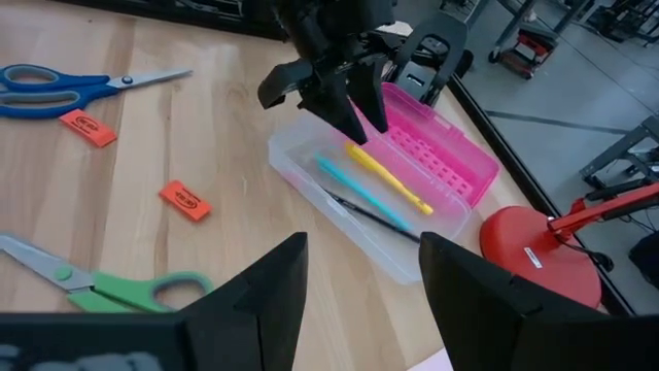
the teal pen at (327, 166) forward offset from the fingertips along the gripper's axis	282 millimeters
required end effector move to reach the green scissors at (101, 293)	left by 178 millimeters / down by 100 millimeters / forward by 101 millimeters
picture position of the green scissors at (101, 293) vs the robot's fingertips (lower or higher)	lower
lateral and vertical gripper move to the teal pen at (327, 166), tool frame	left by 15 millimeters / down by 60 millimeters
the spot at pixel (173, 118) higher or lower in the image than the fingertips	higher
